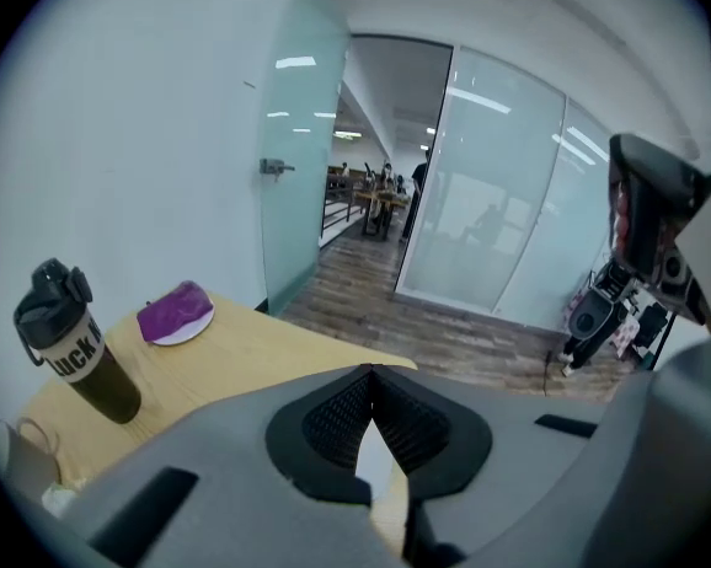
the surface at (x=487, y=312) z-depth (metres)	1.73
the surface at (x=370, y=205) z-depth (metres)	3.18
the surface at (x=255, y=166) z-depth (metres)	0.84
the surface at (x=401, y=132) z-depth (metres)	2.65
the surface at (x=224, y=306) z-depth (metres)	0.38
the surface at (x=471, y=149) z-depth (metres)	1.12
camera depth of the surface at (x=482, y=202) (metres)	1.30
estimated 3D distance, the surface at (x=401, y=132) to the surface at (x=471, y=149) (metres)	2.22
